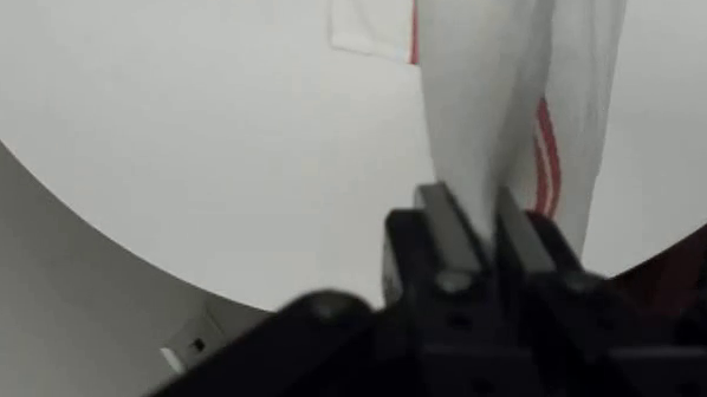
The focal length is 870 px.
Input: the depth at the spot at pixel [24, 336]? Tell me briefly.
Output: Close to 113.2 cm.
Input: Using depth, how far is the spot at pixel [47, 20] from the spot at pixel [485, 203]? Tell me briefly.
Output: Close to 75.0 cm.
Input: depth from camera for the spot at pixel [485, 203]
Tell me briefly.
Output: 16.1 cm or so.
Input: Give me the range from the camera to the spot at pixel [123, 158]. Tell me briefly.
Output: Depth: 84.5 cm.
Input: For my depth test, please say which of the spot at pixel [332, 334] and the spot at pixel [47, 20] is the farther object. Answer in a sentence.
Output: The spot at pixel [47, 20] is further.
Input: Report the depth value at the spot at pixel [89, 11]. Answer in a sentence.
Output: It's 79.0 cm away.
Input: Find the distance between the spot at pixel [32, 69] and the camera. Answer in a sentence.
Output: Its depth is about 84.9 cm.
